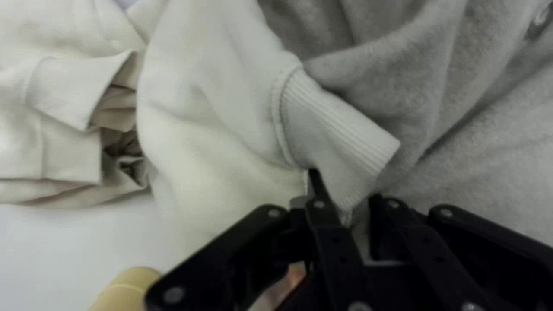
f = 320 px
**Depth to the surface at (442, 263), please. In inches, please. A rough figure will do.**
roughly 3 inches

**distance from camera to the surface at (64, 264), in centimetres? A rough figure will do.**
roughly 48 centimetres

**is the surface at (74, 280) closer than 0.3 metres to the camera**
no

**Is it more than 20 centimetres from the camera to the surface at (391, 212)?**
no

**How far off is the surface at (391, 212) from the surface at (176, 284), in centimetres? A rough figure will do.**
roughly 8 centimetres

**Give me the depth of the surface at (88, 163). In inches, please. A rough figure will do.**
roughly 13 inches

